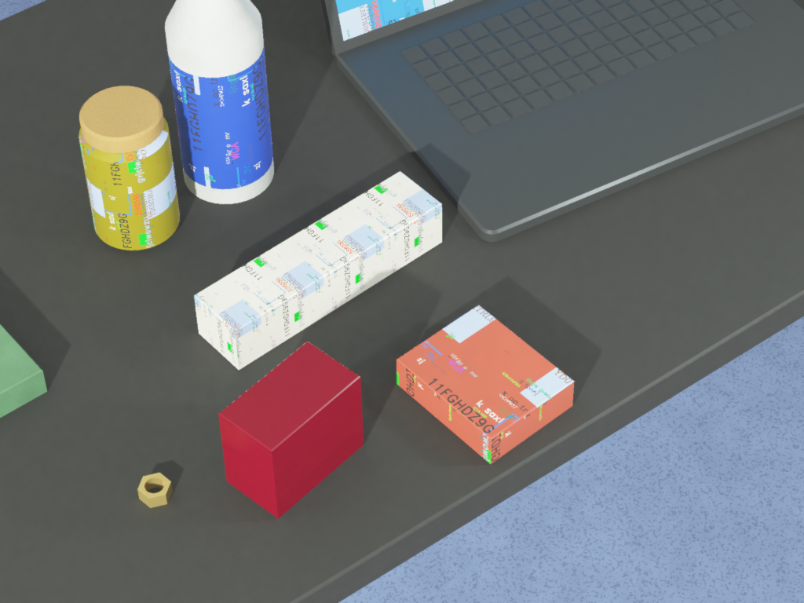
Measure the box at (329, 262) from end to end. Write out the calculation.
Actual span ~ 19.3 cm
Edge pixels: (206, 339), (433, 197)
Apparent span = sqrt((433 - 206)**2 + (339 - 197)**2) = 268 px
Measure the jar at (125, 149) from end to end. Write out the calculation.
Actual span ~ 12.1 cm
Edge pixels: (115, 86), (143, 249)
Apparent span = sqrt((143 - 115)**2 + (249 - 86)**2) = 165 px
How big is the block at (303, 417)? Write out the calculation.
Actual span ~ 11.2 cm
Edge pixels: (229, 482), (355, 373)
Apparent span = sqrt((355 - 229)**2 + (482 - 373)**2) = 167 px
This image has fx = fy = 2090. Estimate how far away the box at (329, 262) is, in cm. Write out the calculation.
Depth = focal length * actual span / apparent span = 2090 * 19.3 / 268 = 150.5 cm
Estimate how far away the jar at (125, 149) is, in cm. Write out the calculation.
Depth = focal length * actual span / apparent span = 2090 * 12.1 / 165 = 153.3 cm
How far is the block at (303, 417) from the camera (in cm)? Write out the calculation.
Depth = focal length * actual span / apparent span = 2090 * 11.2 / 167 = 140.2 cm
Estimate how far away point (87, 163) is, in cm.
146.9
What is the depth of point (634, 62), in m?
1.638
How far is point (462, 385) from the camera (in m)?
1.393
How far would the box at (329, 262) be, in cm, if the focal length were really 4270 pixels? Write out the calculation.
Depth = focal length * actual span / apparent span = 4270 * 19.3 / 268 = 307.5 cm
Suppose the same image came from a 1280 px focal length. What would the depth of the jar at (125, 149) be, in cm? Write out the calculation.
Depth = focal length * actual span / apparent span = 1280 * 12.1 / 165 = 93.9 cm
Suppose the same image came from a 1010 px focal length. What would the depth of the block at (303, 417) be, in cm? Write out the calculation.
Depth = focal length * actual span / apparent span = 1010 * 11.2 / 167 = 67.7 cm
